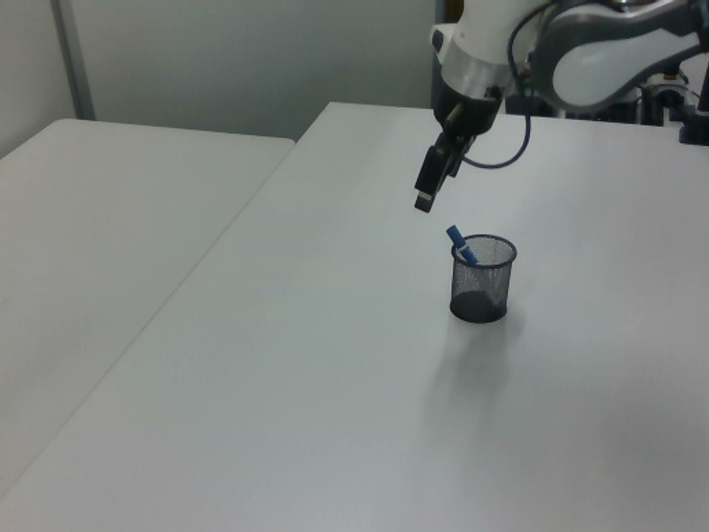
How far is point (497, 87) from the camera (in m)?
0.95
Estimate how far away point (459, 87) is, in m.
0.96
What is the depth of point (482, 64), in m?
0.93
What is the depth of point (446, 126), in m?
1.01
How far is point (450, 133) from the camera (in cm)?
101.2
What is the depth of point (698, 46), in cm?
80.1
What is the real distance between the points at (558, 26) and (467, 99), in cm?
17.9
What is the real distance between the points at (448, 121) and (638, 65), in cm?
24.0
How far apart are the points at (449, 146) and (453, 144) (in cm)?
0.6
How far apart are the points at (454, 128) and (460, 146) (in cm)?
3.9
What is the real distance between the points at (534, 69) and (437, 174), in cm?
19.1
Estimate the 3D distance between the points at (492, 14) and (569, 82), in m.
0.12
